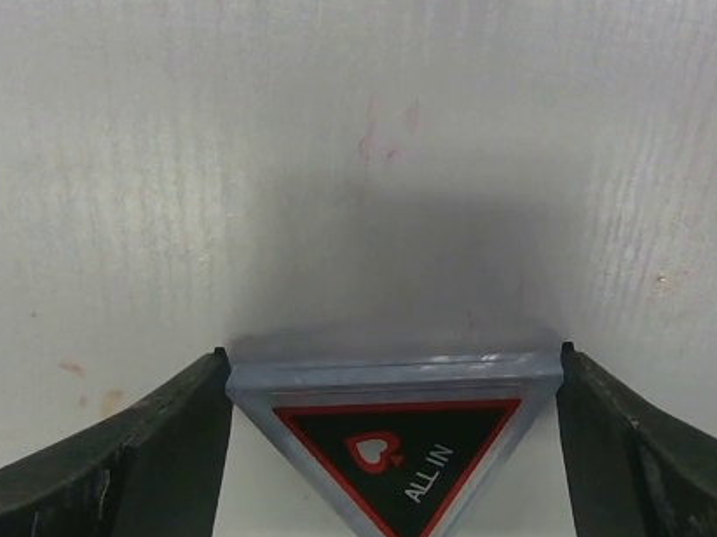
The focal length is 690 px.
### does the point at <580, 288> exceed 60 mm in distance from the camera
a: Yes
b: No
a

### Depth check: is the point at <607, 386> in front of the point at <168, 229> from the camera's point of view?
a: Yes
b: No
a

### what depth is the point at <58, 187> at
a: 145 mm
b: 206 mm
a

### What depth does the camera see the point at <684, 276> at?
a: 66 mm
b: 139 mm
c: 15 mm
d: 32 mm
b

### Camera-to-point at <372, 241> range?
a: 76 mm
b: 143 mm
b

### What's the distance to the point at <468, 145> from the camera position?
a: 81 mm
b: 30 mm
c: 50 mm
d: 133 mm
d

